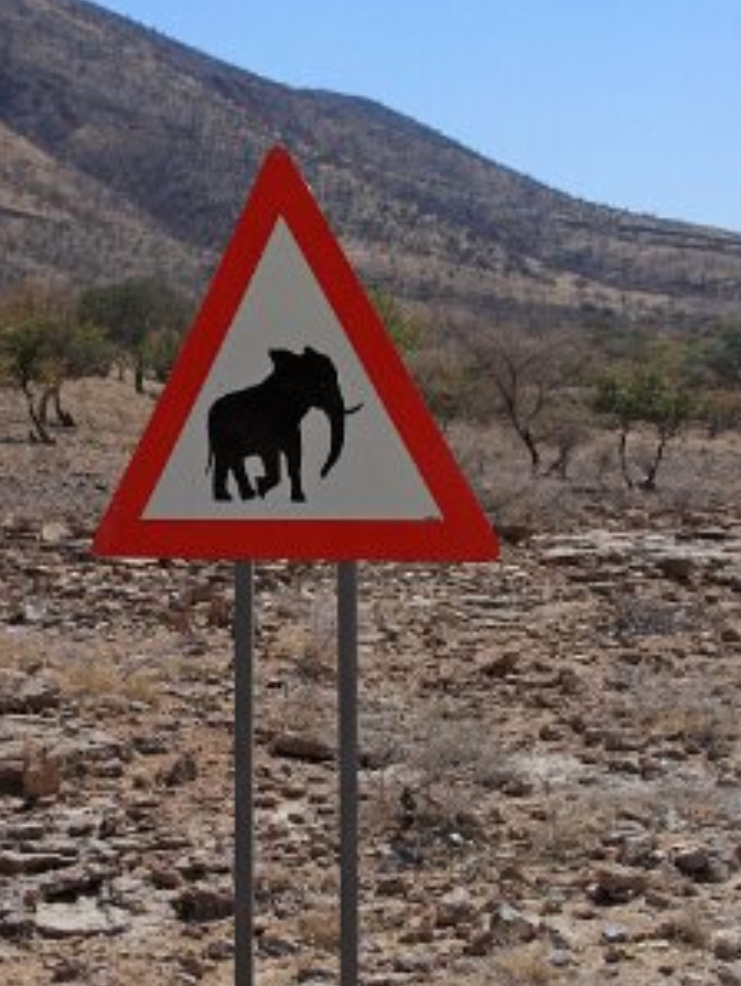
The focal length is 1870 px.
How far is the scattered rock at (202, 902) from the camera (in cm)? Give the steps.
Edge pixels: (172, 905), (233, 905)
True span: about 18.3 cm
Span in pixels = 233 - 172 = 61 px
Depth = focal length * true span / span in pixels = 1870 * 18.3 / 61 = 561.0 cm
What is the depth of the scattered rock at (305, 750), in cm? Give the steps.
Edge pixels: (269, 743), (334, 754)
True span: about 25.8 cm
Span in pixels = sqrt((334 - 269)^2 + (754 - 743)^2) = 66 px
Depth = focal length * true span / span in pixels = 1870 * 25.8 / 66 = 731.0 cm
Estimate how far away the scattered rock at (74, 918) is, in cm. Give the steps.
Edge pixels: (34, 925), (111, 915)
True span: about 22.7 cm
Span in pixels = sqrt((111 - 34)^2 + (925 - 915)^2) = 78 px
Depth = focal length * true span / span in pixels = 1870 * 22.7 / 78 = 544.2 cm
